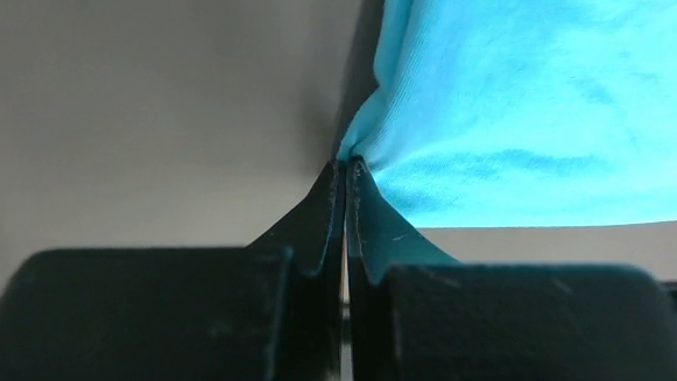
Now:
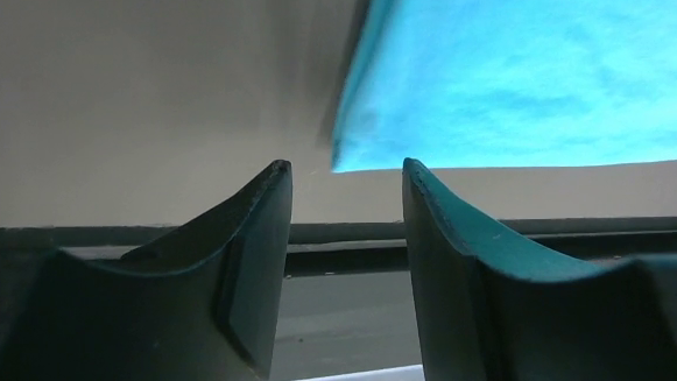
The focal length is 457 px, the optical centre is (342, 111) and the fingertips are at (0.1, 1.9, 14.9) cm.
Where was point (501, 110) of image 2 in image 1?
[516, 169]
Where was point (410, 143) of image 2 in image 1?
[415, 201]
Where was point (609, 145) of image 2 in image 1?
[633, 205]
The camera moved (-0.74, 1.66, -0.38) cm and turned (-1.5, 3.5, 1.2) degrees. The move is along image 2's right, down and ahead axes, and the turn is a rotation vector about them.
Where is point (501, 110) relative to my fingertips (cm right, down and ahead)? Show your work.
In image 1: (516, 169)
Lens distortion: small
Without the rotation = (516, 169) rotated by (1.5, -3.5, -1.2) degrees = (485, 153)
Disparity in y = 153 − 110 = 43 px
Pixels from centre = 153 − 111 = 42 px
Depth = (focal length × move down − pixels from centre × move ahead) ÷ disparity = (457 × 1.66 − 42 × (-0.38)) ÷ 43 = (758.62 − (-15.96)) ÷ 43 = 774.58 ÷ 43 = 18.0 cm
Right of the camera = (x − centre x) × depth ÷ focal length = (501 − 342) × 18.0 ÷ 457 = 6.3 cm
Down from the camera = (y − centre y) × depth ÷ focal length = (110 − 111) × 18.0 ÷ 457 = 0.0 cm
From the fingertips = (right, down, depth) − fingertips = (6.3, 0.0, 18.0) − (0.1, 1.9, 14.9) = (6.2, -1.9, 3.1) cm
Would closing now pinch that exact spot? no
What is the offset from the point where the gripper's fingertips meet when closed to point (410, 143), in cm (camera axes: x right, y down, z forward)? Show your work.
In image 1: (415, 201)
Lens distortion: small
Without the rotation = (415, 201) rotated by (1.5, -3.5, -1.2) degrees = (388, 187)
Disparity in y = 187 − 143 = 44 px
Pixels from centre = 187 − 111 = 76 px
Depth = (focal length × move down − pixels from centre × move ahead) ÷ disparity = (457 × 1.66 − 76 × (-0.38)) ÷ 44 = (758.62 − (-28.88)) ÷ 44 = 787.5 ÷ 44 = 17.9 cm
Right of the camera = (x − centre x) × depth ÷ focal length = (410 − 342) × 17.9 ÷ 457 = 2.7 cm
Down from the camera = (y − centre y) × depth ÷ focal length = (143 − 111) × 17.9 ÷ 457 = 1.3 cm
From the fingertips = (right, down, depth) − fingertips = (2.7, 1.3, 17.9) − (0.1, 1.9, 14.9) = (2.6, -0.6, 3.0) cm
Would closing now pinch that exact spot? no
